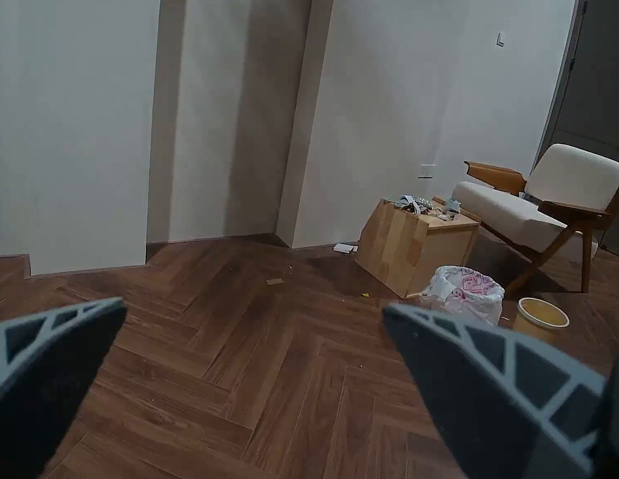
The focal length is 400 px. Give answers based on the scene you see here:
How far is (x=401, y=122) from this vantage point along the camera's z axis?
229.4cm

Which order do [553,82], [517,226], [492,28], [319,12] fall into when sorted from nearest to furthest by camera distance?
1. [319,12]
2. [517,226]
3. [492,28]
4. [553,82]

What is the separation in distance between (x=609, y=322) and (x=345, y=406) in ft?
5.617

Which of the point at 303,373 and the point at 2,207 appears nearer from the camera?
the point at 303,373

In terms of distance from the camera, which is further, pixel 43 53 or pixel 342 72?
pixel 342 72

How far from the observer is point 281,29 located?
184.9cm

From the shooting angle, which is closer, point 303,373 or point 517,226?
point 303,373

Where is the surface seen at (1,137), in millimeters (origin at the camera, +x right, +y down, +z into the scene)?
(-1232, -394, 1377)

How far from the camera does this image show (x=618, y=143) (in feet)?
10.373

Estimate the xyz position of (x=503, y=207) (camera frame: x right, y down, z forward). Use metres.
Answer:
(1.036, -0.158, 2.176)

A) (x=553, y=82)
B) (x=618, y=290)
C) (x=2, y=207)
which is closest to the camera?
(x=2, y=207)

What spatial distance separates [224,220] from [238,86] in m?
0.714

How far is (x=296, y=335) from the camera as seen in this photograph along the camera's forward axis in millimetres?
1540

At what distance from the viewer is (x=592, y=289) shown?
8.087ft

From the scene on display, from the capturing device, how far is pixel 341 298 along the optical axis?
1.851 metres

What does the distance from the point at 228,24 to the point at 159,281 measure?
1.205 m

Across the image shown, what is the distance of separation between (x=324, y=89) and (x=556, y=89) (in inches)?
109.54

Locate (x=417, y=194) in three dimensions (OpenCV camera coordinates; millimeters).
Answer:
(702, -281, 2639)

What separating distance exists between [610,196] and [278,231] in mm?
1813

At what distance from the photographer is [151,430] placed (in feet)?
3.414

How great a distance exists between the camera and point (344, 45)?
1.866 m

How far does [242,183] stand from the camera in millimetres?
2097

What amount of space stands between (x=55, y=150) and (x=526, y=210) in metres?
2.297
